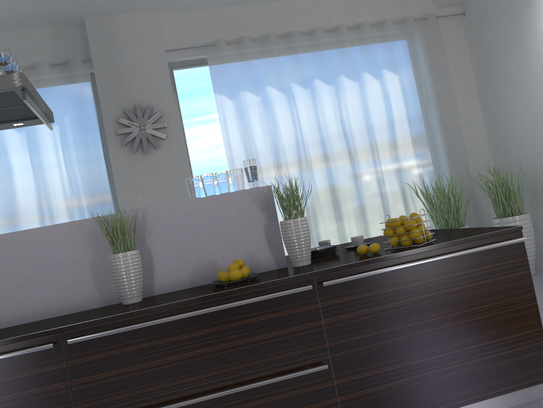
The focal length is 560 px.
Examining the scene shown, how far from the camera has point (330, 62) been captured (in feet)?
20.5

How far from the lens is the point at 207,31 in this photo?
605cm

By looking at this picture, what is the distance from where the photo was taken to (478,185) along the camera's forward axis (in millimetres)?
6642

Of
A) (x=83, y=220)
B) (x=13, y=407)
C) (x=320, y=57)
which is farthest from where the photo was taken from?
(x=320, y=57)

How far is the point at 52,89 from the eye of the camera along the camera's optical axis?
5.57 meters

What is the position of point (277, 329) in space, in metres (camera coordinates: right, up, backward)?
(0.03, -0.55, -2.46)

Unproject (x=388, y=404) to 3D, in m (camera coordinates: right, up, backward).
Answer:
(0.53, -0.91, -2.55)

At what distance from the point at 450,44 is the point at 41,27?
15.2ft

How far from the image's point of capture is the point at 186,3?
5788 mm

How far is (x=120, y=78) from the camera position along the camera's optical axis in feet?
18.6

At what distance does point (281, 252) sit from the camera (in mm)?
2970

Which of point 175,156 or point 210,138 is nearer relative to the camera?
point 175,156

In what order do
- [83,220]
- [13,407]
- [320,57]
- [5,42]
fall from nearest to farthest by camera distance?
[13,407] → [83,220] → [5,42] → [320,57]

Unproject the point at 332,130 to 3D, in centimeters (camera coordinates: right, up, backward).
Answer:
(69, 83, -621)

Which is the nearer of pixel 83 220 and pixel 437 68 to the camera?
pixel 83 220

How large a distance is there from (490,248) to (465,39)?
4.80 m

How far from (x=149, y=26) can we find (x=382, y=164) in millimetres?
2955

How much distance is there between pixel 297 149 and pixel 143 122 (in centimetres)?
166

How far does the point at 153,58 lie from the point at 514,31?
12.5ft

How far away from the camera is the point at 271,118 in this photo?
6074 millimetres

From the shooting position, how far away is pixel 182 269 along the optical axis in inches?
112

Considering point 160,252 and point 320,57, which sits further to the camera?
point 320,57

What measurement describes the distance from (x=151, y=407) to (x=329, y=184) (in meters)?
4.10
